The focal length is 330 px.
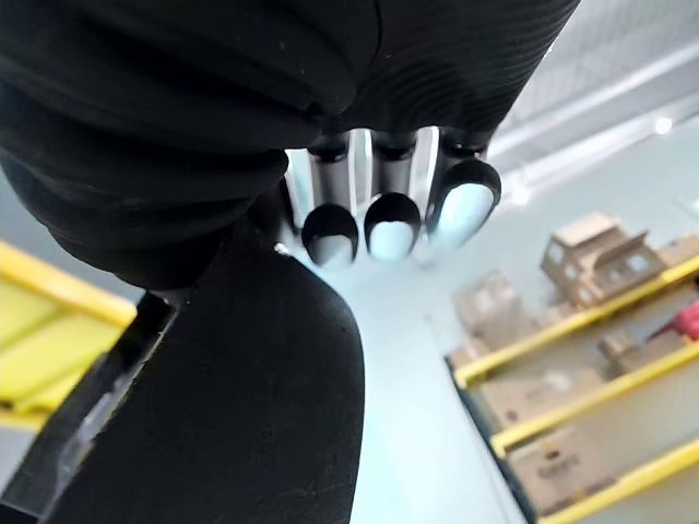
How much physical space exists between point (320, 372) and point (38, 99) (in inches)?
2.78

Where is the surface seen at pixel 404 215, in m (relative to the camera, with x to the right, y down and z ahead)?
(0.021, -0.021, 0.115)

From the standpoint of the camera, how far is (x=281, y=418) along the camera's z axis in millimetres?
73

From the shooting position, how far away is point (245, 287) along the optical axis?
0.077 meters

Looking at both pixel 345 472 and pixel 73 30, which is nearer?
pixel 73 30

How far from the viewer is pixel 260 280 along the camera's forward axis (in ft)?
0.264

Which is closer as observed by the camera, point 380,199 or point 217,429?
point 217,429

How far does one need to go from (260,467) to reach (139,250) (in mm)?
51

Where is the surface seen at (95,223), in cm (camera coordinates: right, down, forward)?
(-4.4, -0.9, 5.8)

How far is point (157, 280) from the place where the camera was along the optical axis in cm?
7.8

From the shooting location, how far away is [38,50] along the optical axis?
0.034 meters

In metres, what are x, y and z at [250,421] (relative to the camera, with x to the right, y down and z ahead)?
(-0.019, 0.031, 0.069)

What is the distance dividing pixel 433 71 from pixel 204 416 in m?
0.082

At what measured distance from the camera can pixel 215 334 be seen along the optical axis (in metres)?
0.069

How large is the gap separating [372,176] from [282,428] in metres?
0.082

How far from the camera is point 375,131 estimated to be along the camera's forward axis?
0.273ft

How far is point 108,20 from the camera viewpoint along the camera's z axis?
0.036m

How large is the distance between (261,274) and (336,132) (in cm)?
4.1

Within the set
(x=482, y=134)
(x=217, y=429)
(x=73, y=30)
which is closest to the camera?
(x=73, y=30)

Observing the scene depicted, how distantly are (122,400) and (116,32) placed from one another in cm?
5.7

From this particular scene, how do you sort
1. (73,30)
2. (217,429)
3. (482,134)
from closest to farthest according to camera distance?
(73,30)
(217,429)
(482,134)

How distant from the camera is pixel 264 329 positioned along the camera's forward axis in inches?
3.02

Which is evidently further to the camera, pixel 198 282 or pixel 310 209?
pixel 310 209
